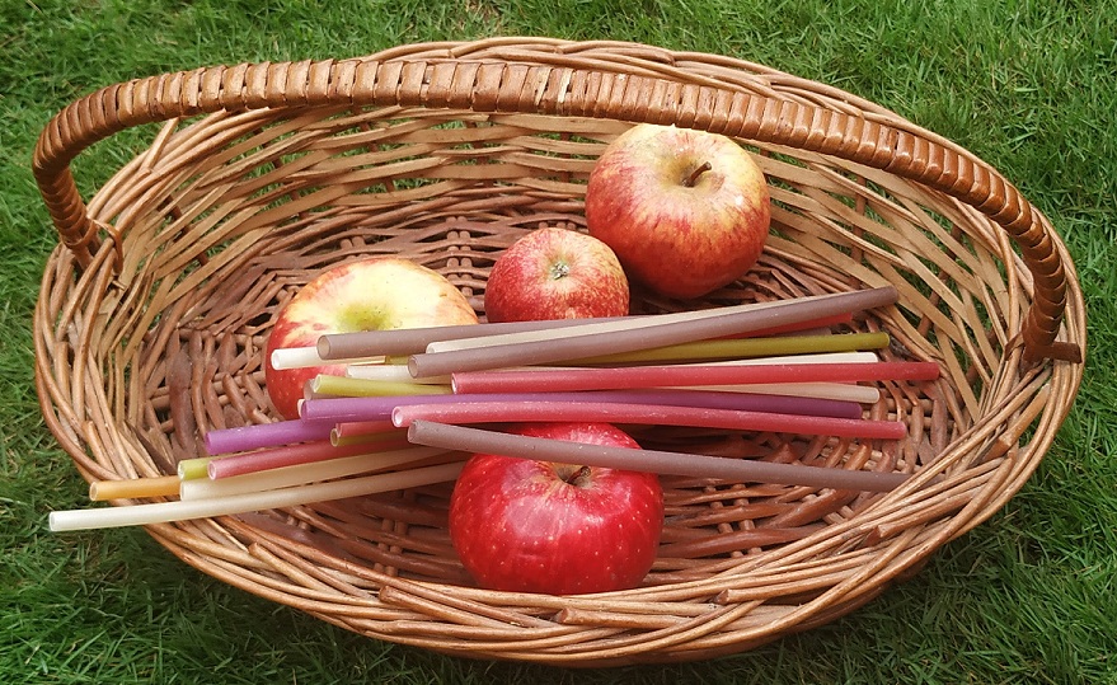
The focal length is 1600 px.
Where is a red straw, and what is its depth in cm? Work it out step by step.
Location: (647, 416)
Opposite edges: (395, 408), (906, 427)
Apparent span = √((906 − 395)² + (427 − 408)²) = 511 px
Real span ≈ 19.9 cm
Distance from the camera = focal length × real span ÷ apparent span = 1600 × 19.9 ÷ 511 = 62.3 cm
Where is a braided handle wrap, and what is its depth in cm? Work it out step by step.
Location: (559, 103)
Opposite edges: (64, 111), (1047, 225)
Apparent span = √((1047 − 64)² + (225 − 111)²) = 990 px
Real span ≈ 35.9 cm
Distance from the camera = focal length × real span ÷ apparent span = 1600 × 35.9 ÷ 990 = 58.0 cm
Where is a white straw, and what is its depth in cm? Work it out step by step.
Location: (250, 501)
Opposite edges: (52, 524), (460, 470)
Apparent span = √((460 − 52)² + (524 − 470)²) = 412 px
Real span ≈ 15.6 cm
Distance from the camera = focal length × real span ÷ apparent span = 1600 × 15.6 ÷ 412 = 60.6 cm
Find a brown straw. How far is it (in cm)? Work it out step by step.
Location: (647, 459)
Opposite edges: (407, 432), (902, 482)
Apparent span = √((902 − 407)² + (482 − 432)²) = 498 px
Real span ≈ 18.6 cm
Distance from the camera = focal length × real span ÷ apparent span = 1600 × 18.6 ÷ 498 = 59.8 cm
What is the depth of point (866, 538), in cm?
59.4
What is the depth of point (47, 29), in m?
0.876
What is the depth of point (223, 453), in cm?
61.9
